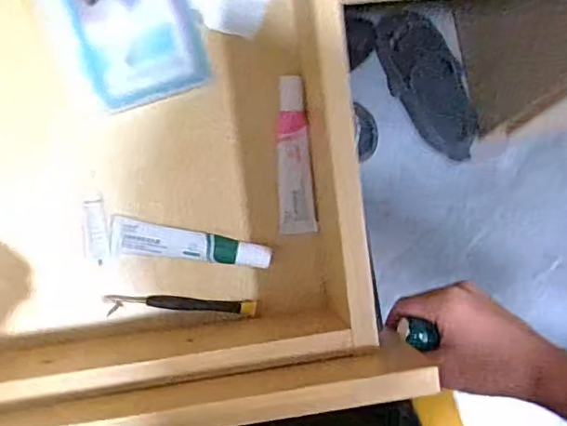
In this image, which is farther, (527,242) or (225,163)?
(527,242)

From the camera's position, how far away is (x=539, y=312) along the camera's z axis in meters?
0.990

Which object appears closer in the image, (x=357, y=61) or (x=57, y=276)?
(x=57, y=276)

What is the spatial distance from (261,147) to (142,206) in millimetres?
100

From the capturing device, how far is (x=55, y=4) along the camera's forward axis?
1.365ft

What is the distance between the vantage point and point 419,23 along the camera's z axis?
39.44 inches

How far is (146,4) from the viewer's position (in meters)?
0.418

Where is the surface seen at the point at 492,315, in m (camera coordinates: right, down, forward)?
(0.140, 0.069, 0.387)

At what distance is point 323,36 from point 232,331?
0.225 metres

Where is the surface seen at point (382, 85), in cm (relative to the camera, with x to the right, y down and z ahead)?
(17.8, -22.9, 103.3)

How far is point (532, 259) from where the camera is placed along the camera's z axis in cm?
99.4

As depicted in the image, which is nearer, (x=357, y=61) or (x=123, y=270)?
(x=123, y=270)

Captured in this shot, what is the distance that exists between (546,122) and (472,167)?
6.62 inches

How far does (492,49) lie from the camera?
0.933 meters

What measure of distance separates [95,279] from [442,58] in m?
0.779

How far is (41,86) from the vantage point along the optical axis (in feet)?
1.382

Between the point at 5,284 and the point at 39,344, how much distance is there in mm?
54

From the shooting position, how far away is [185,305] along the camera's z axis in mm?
439

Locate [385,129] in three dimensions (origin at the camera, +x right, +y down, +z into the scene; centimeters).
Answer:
(18.0, -14.7, 102.0)

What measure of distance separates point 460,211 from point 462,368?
2.160 ft

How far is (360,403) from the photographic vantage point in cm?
33.7
